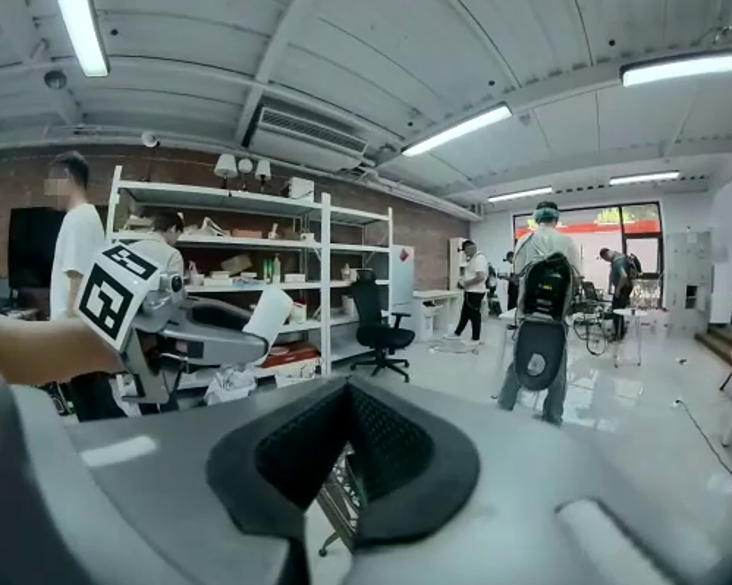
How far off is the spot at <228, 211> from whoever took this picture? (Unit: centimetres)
Looks like 209.2 centimetres.
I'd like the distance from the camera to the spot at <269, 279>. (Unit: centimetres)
That's 202.5 centimetres.
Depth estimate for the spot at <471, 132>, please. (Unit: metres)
Around 2.194 metres.
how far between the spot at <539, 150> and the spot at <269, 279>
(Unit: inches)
153.2 inches or so.
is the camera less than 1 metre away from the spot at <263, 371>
no
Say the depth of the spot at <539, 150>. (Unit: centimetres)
232.7 centimetres, roughly.
